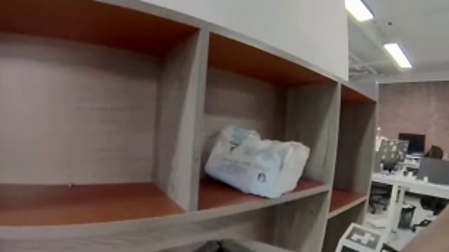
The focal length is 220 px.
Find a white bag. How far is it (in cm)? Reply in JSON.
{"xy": [259, 166], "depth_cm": 31.2}
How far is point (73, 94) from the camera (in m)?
0.27
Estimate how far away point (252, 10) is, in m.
0.42
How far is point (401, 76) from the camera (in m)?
3.87
